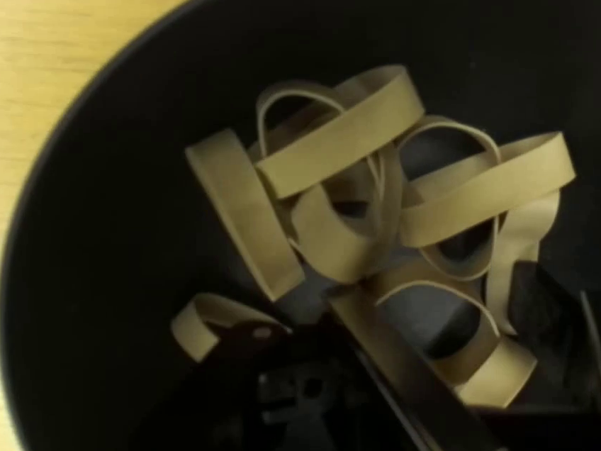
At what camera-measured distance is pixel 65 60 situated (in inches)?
6.53

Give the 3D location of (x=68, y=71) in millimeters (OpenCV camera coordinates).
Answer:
(-71, -48, 167)

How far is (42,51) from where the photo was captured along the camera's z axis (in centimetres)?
16.6

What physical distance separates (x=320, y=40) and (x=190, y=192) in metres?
0.059

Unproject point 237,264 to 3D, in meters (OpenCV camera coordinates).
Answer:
(-0.020, 0.013, 0.172)

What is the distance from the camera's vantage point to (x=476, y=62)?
132mm

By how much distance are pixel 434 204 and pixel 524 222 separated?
0.030 metres

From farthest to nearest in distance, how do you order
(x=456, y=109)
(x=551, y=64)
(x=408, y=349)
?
(x=456, y=109)
(x=551, y=64)
(x=408, y=349)

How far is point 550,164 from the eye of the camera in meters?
0.147

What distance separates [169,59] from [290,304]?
0.092 metres

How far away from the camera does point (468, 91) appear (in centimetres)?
14.3

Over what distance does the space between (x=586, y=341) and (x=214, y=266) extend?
0.358ft

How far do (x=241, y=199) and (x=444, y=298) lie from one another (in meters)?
0.075

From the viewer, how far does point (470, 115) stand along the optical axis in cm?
15.1

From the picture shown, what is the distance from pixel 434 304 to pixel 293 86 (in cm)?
8.6

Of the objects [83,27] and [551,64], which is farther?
[83,27]

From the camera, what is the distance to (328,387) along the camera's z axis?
11.8cm

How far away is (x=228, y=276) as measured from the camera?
173 mm

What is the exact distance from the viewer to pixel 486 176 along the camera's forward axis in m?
0.150

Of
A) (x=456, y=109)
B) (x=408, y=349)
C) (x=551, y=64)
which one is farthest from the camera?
(x=456, y=109)

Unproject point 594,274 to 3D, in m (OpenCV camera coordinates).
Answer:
(0.092, 0.015, 0.155)

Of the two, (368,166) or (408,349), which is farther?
(368,166)
